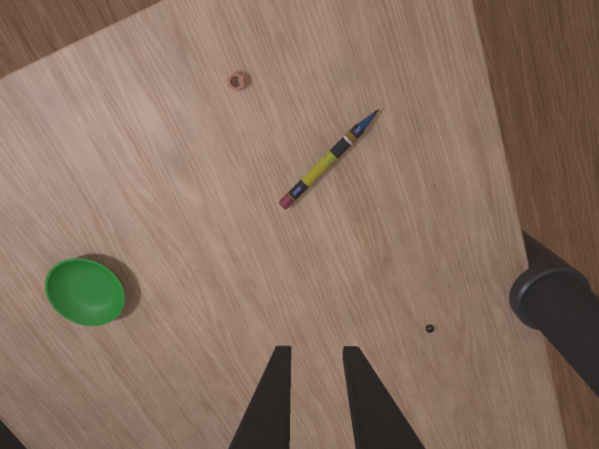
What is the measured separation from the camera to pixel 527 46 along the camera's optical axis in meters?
1.053

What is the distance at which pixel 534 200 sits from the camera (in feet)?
3.972

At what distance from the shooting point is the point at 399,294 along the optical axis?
1.666 feet

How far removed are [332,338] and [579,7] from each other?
42.59 inches

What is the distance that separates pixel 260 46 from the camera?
40.1 centimetres

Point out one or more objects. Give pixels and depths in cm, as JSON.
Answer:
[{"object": "nut", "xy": [230, 82], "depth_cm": 40.7}, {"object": "bowl", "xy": [84, 292], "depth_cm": 50.1}, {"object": "marker", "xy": [326, 161], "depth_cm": 43.2}]

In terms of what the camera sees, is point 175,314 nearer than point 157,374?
Yes

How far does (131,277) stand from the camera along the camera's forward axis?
49.8cm

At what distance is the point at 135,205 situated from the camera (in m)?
0.463

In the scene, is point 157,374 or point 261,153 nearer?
point 261,153

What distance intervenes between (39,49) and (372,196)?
1.056 m

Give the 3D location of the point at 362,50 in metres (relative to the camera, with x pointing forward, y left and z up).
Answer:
(0.402, -0.063, 0.175)

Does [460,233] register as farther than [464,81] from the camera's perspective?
Yes

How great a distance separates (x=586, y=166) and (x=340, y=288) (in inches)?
41.74

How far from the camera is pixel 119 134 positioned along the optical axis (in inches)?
17.04

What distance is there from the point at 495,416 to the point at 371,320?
0.255m

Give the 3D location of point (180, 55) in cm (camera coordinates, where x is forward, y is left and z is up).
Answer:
(40.4, 12.0, 17.0)

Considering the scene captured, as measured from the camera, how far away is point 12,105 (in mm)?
421
